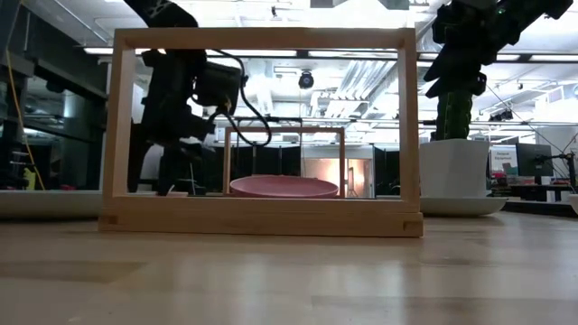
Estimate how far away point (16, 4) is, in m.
0.418
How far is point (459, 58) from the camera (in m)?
0.418
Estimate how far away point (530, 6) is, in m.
0.416
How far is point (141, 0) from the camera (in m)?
0.438
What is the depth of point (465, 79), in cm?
46.1
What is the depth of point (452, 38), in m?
0.429
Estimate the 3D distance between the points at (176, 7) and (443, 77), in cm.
43.1
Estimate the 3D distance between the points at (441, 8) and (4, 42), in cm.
64.0
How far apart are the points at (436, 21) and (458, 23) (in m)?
0.033
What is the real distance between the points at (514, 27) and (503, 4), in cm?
3.7
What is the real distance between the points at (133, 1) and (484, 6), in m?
0.480
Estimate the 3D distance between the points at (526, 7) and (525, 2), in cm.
0.8
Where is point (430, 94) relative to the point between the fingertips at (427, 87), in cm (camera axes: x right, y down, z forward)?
1.0, 0.8, 1.2
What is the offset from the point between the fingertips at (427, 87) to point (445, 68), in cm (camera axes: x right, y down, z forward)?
1.1, -1.9, -3.3
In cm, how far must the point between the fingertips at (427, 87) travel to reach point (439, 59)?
4.3
